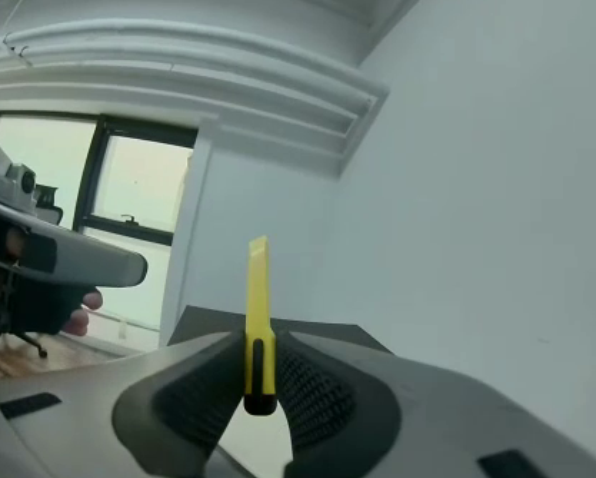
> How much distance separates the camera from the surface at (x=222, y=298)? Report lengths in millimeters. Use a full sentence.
The distance from the camera to the surface at (x=222, y=298) is 1508 mm.
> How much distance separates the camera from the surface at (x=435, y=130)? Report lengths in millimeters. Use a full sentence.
The distance from the camera to the surface at (x=435, y=130) is 843 mm.
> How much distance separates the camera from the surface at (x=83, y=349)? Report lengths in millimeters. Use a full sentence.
The distance from the camera to the surface at (x=83, y=349) is 1109 mm.
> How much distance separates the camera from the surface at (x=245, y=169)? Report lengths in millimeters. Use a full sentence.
The distance from the camera to the surface at (x=245, y=169) is 1488 mm.
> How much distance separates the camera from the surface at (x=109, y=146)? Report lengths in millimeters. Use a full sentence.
The distance from the camera to the surface at (x=109, y=146) is 1415 mm.
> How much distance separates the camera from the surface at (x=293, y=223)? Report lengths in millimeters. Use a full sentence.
The distance from the camera to the surface at (x=293, y=223) is 1616 mm.
